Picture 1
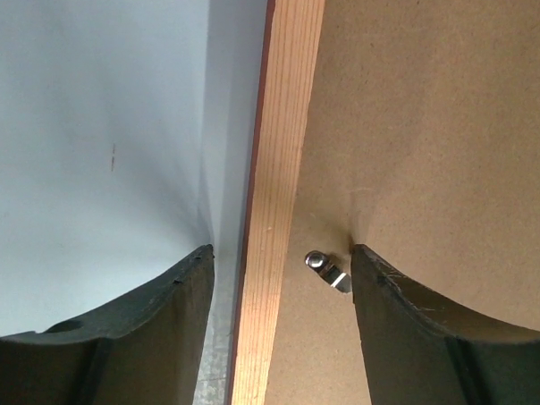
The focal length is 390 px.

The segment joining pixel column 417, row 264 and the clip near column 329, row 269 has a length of 41 millimeters.
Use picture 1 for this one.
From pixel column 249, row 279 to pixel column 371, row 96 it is 81 millimeters.
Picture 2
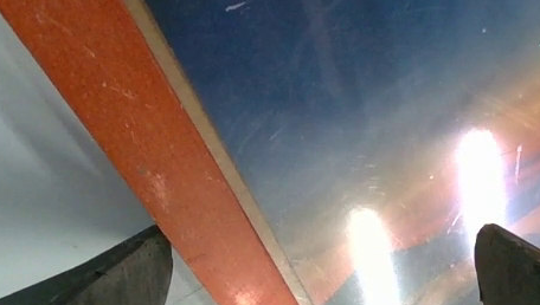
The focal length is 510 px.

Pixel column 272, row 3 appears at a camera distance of 132 millimeters.
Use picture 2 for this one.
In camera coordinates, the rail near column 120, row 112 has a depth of 127 millimeters.
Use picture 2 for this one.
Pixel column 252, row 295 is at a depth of 171 millimeters.
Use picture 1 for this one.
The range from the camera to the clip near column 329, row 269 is 157 millimeters.
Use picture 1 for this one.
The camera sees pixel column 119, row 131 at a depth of 131 millimeters.
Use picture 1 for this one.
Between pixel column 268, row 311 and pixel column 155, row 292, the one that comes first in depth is pixel column 155, row 292.
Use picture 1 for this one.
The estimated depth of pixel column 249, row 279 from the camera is 147 millimeters.
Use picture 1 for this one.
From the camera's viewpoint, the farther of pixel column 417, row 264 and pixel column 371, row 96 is pixel column 417, row 264.
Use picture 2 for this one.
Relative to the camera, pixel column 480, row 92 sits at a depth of 171 millimeters.
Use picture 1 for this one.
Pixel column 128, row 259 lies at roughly 151 millimeters from the camera.
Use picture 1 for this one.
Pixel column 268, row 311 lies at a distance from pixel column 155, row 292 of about 66 millimeters.
